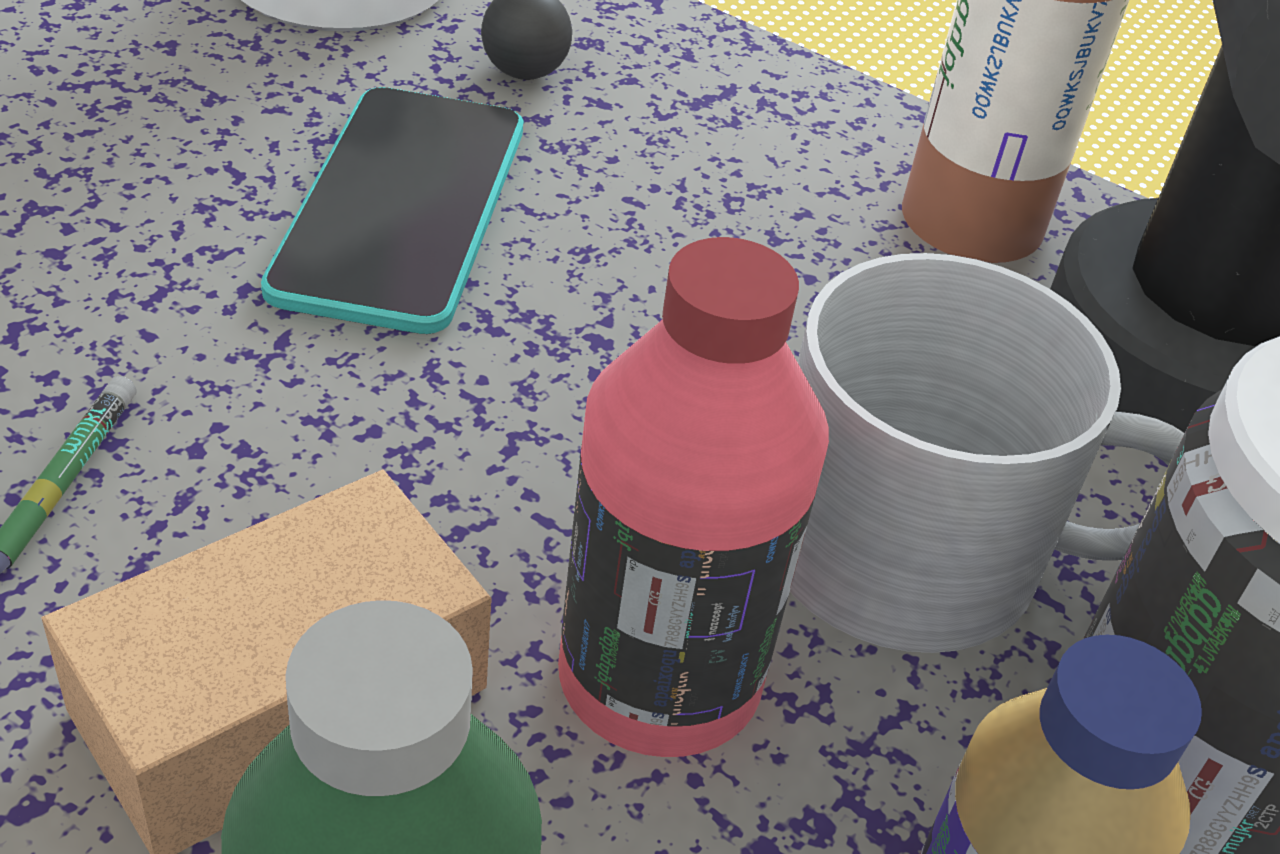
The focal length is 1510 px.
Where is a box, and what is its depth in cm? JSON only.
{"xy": [227, 640], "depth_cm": 38.6}
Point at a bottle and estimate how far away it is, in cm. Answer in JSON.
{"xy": [691, 508], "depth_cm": 35.4}
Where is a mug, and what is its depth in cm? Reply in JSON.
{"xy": [967, 387], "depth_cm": 49.8}
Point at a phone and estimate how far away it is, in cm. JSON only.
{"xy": [396, 212], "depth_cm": 57.8}
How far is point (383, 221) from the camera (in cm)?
57.3
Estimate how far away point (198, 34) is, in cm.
67.0
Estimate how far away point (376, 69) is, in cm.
66.5
